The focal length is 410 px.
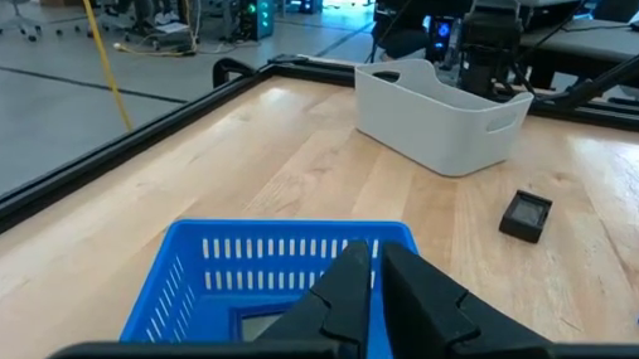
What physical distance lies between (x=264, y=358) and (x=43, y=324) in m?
0.298

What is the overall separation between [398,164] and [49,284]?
1.158 feet

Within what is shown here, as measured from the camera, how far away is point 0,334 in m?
0.258

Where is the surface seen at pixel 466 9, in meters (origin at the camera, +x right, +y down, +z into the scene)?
(0.359, -0.415, 0.979)

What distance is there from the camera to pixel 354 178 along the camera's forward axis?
0.448 meters

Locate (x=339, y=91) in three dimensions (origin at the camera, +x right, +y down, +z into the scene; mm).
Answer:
(36, -154, 712)

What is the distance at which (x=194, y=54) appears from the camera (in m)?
4.199

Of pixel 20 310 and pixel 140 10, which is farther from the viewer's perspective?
pixel 140 10

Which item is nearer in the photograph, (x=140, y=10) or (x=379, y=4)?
(x=379, y=4)

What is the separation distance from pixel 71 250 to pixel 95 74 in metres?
3.683

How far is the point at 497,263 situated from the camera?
0.332m

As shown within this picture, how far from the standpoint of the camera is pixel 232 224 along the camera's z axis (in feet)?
0.896

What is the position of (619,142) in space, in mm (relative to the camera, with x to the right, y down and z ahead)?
(437, -53, 573)

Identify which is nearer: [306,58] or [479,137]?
[479,137]

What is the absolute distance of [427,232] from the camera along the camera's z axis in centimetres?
36.7

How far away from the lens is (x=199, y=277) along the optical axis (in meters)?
0.281

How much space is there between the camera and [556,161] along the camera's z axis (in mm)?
508

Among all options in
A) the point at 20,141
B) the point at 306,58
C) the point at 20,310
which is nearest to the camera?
the point at 20,310

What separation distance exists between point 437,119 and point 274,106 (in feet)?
0.933

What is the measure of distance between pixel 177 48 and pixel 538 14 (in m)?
3.890

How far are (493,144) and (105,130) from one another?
101.75 inches

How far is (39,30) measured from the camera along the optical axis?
439.9 centimetres

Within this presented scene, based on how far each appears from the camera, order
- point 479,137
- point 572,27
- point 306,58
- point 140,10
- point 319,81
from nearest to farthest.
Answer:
point 479,137, point 319,81, point 306,58, point 572,27, point 140,10
